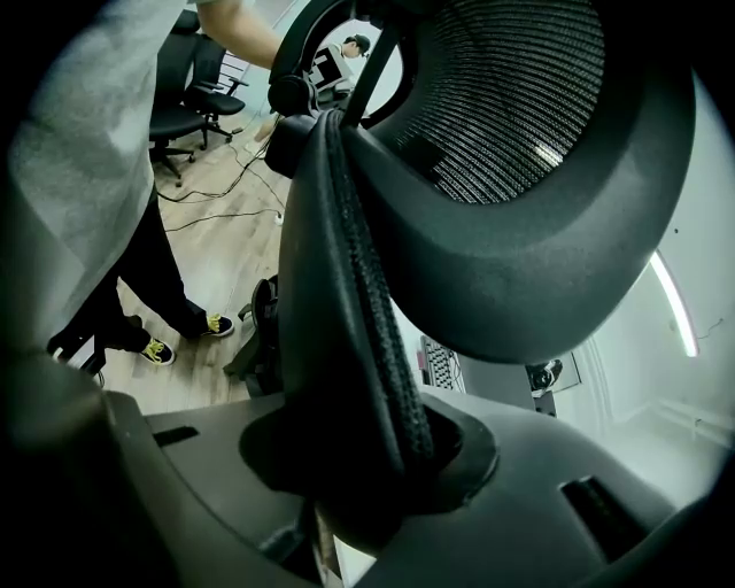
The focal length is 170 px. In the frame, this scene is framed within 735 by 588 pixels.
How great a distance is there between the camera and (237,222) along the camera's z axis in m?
1.039

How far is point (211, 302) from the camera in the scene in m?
0.751

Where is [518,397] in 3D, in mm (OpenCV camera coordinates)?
(558, 389, 471)

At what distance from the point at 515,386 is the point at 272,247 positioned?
159.6 centimetres

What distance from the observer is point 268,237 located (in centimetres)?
117.4

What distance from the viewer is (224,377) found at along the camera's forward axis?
2.196ft

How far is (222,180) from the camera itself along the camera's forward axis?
1058 mm

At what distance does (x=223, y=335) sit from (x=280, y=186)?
1.545 m

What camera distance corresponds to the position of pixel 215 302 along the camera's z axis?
764 millimetres

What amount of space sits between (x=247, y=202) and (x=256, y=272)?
2.280 ft

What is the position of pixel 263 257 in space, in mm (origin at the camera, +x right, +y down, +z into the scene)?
(-730, -251, 1081)

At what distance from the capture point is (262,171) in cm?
142.5

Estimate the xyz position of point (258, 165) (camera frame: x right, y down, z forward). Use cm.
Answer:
(-118.2, -137.6, 142.7)

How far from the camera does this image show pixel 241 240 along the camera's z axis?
3.329 ft

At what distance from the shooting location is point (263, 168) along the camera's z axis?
4.781 feet
